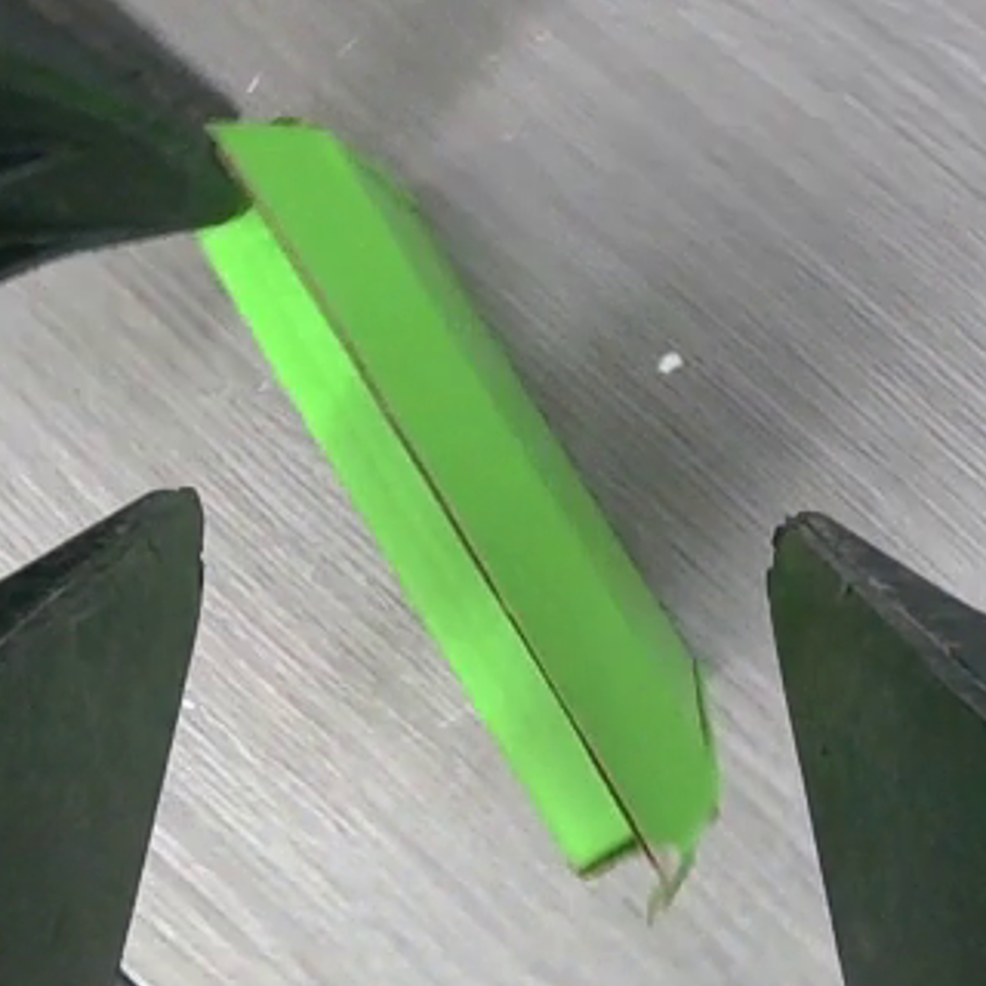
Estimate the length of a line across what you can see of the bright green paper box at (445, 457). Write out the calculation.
Real span ≈ 12.5 cm
Edges: (242, 123), (689, 857)
Apparent span = √((689 - 242)² + (857 - 123)²) = 859 px
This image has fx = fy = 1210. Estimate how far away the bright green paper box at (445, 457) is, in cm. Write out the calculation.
Distance from the camera = focal length × real span / apparent span = 1210 × 12.5 / 859 = 17.6 cm
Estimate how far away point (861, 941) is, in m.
0.110
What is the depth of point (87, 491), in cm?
28.1
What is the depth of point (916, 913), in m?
0.095
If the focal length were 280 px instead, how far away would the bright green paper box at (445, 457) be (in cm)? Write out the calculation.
Distance from the camera = focal length × real span / apparent span = 280 × 12.5 / 859 = 4.1 cm
